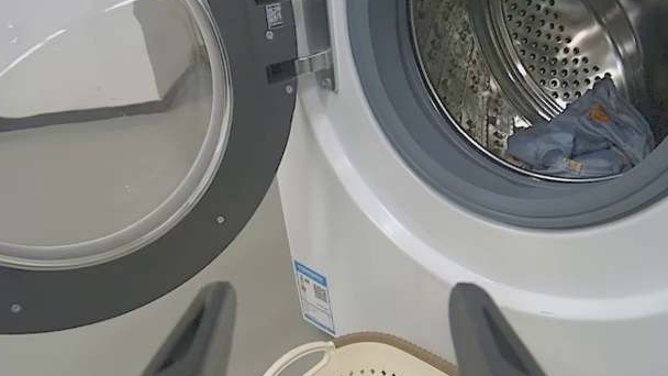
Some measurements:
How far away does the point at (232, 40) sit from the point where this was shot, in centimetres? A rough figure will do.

46 cm.

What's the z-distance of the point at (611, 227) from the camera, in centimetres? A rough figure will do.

40 cm.

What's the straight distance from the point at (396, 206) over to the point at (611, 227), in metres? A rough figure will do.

0.21 m.

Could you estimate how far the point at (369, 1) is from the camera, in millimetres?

481 mm.

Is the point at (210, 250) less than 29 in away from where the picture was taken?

Yep.

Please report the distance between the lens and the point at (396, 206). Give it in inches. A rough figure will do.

22 in.

